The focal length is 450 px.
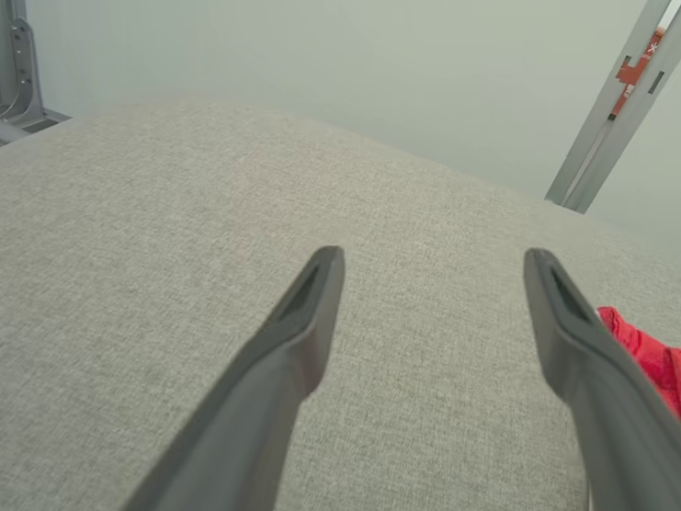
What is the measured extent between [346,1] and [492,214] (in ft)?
1.545

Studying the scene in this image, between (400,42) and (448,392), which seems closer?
(448,392)

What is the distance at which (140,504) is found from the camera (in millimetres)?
61

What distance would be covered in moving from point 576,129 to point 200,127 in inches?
22.27

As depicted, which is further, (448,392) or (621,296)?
(621,296)

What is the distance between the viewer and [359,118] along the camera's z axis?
29.99 inches

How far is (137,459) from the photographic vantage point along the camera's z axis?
0.188 meters

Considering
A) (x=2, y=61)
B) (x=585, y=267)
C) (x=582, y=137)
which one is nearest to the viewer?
(x=585, y=267)

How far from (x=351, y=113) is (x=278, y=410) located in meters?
0.739

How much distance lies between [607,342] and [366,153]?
1.235 ft

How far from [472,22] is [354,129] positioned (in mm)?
258

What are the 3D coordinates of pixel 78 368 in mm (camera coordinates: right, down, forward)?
(-111, 48, 212)

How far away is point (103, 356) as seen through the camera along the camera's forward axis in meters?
0.218

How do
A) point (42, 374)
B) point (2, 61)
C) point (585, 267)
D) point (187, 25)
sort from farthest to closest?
point (2, 61) → point (187, 25) → point (585, 267) → point (42, 374)

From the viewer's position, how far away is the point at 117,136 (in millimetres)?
373

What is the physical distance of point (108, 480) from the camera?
0.598ft

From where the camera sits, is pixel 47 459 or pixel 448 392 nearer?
pixel 47 459

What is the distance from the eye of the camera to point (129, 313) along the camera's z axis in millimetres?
236

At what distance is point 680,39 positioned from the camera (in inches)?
21.43

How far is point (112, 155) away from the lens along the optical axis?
1.141ft

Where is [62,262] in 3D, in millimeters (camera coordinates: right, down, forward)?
(-143, 3, 256)

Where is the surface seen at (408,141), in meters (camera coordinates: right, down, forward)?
(0.116, -0.197, 0.756)

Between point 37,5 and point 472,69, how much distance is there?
0.750 meters
